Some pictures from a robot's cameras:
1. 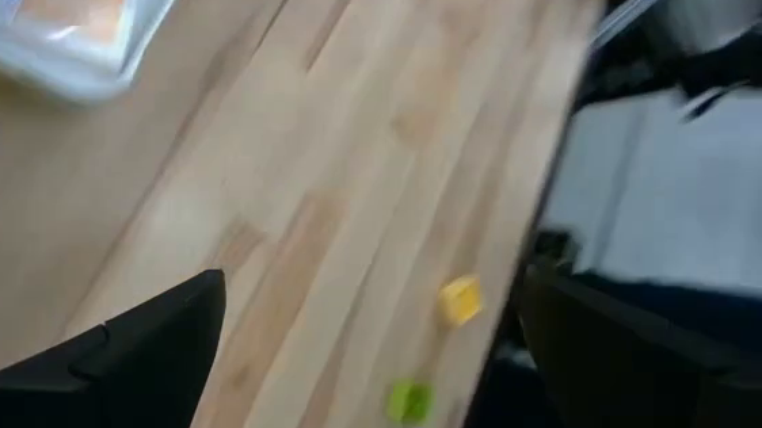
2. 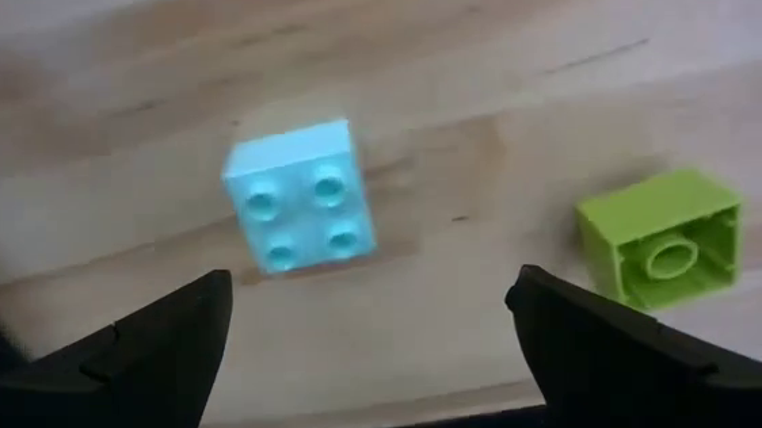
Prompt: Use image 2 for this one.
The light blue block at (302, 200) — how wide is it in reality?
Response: About 32 mm.

